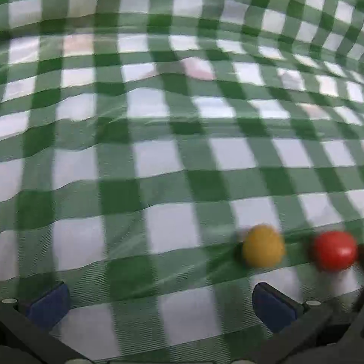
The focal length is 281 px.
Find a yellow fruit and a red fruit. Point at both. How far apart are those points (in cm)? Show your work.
Yellow fruit: pixel (263, 245), depth ≈ 16.5 cm
Red fruit: pixel (334, 250), depth ≈ 17.4 cm
Difference in the image plane ≈ 6.1 cm
Depth difference = 17.4 - 16.5 = 0.9 cm
Straight-line distance = √(difference in the image plane² + depth difference²) = √(6.1² + 0.9²) = 6.2 cm
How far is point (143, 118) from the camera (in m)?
0.219
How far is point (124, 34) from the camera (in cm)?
27.1
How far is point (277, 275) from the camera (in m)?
0.173
